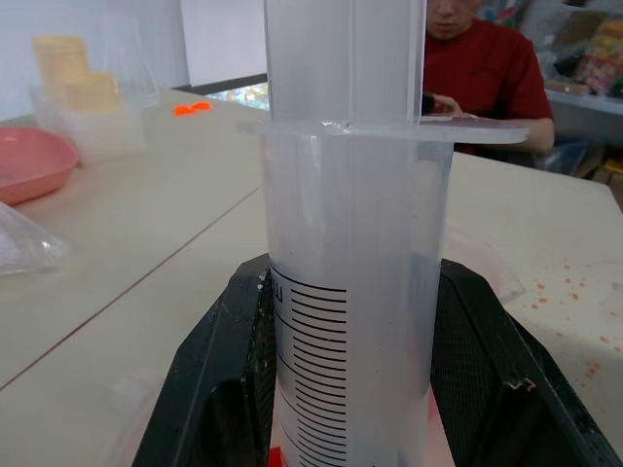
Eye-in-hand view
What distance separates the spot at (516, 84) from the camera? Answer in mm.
938 millimetres
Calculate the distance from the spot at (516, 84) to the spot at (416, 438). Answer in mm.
1067 millimetres
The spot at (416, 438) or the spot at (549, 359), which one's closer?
The spot at (549, 359)
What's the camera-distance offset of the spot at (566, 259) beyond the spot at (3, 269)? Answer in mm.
100 millimetres
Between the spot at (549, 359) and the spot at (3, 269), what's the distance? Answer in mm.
320 millimetres
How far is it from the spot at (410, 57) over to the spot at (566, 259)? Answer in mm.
373 millimetres
